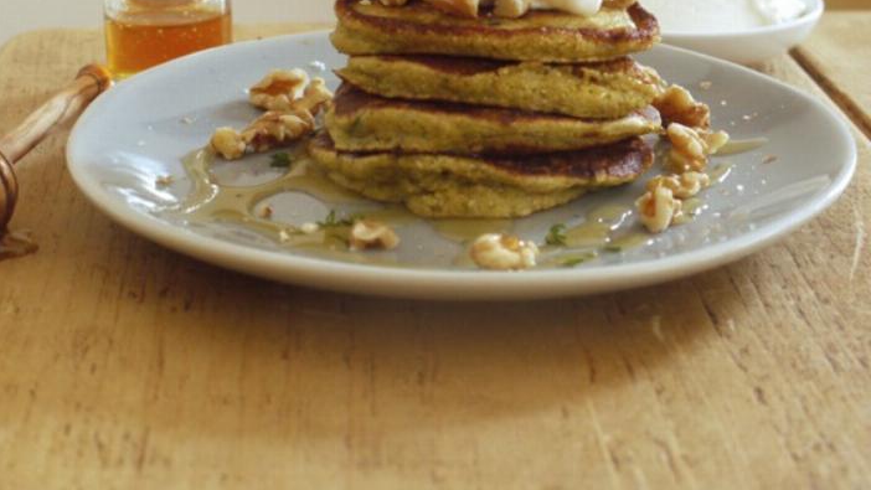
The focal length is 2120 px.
Question: How long is the white ceramic plate at (427, 256) in reality? Use a full sentence.
Answer: The length of the white ceramic plate at (427, 256) is about 241 mm.

Question: How long is the pancake at (480, 178) in reality? Use a full sentence.
Answer: Measured along its longest side, the pancake at (480, 178) is about 98 mm.

Question: In terms of distance to the camera, which is greater: the white ceramic plate at (427, 256) or the white bowl at (756, 36)? Use a full sentence.
Answer: Ranking the white ceramic plate at (427, 256) and the white bowl at (756, 36) by depth, the farther comes out as the white bowl.

Question: I want to know how far the pancake at (480, 178) is from the camera. Use a full sentence.
Answer: In this image, the depth of the pancake at (480, 178) is roughly 651 mm.

